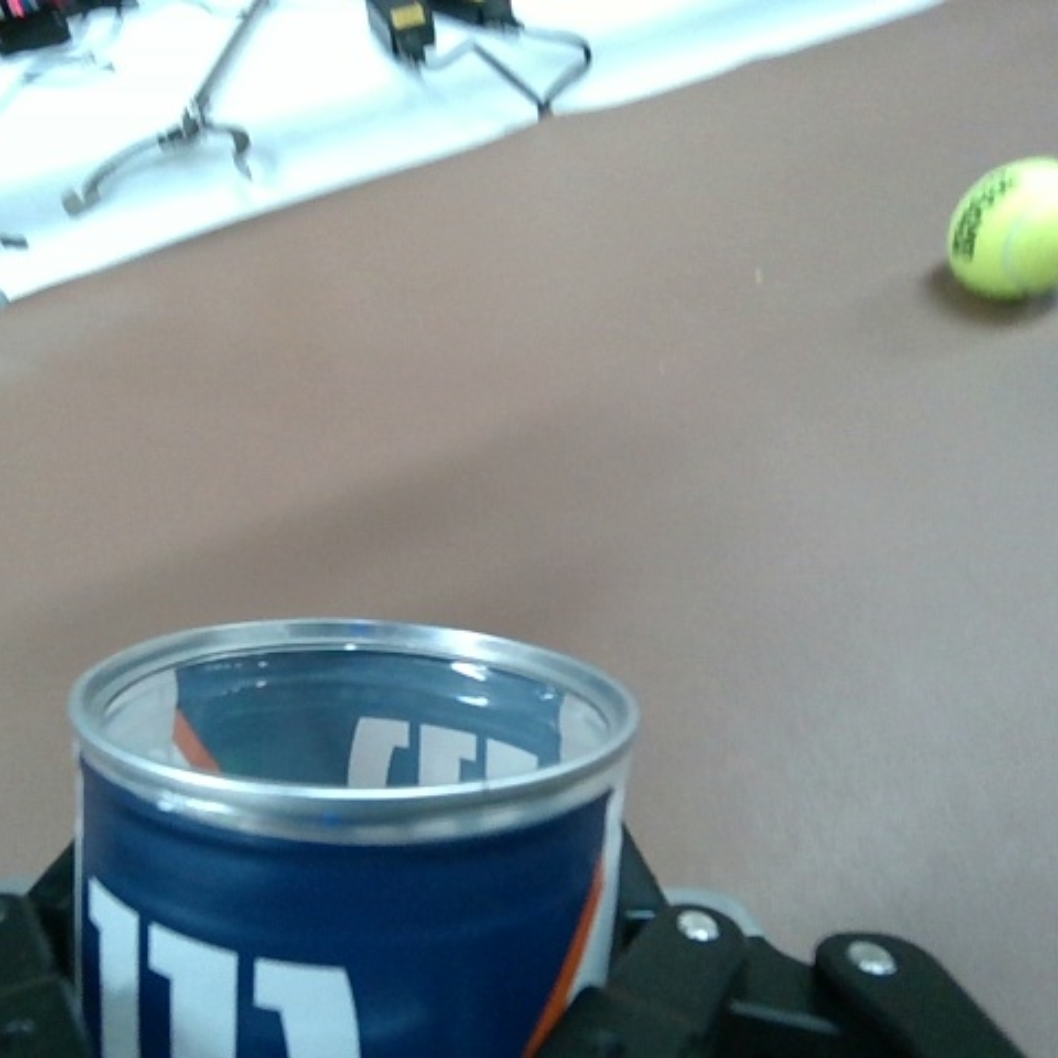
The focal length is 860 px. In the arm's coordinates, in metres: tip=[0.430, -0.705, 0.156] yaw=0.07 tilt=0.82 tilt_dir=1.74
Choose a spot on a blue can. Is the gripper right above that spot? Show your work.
Blue can: at (351, 827)
Going straight down, the gripper lands at: (446, 1035)
Offset right in the picture ≈ 0.013 m, ignoring height (the point only appears left of the landing spot because of the viewpoint)
Offset up in the picture ≈ -0.026 m, ignoring height (the point only appears above the landing spot because of the viewpoint)
Picture right, in the arm's axes = (cos(yaw), sin(yaw)) = (cos(0.07), sin(0.07)) = (0.998, 0.070)
Picture up, in the arm's axes = (-sin(yaw), cos(yaw)) = (-0.070, 0.998)
Move = offset right × picture right + offset up × picture up = 0.013 × (0.998, 0.070) + (-0.026) × (-0.070, 0.998) = (0.015, -0.025) m
New position = tip + move = (0.430, -0.705) + (0.015, -0.025) = (0.445, -0.730) m
Length of the move = √(0.015² + (-0.025)²) = 0.029 m
Lined up (within 0.02 m)? 0.029 ≥ 0.02, so no
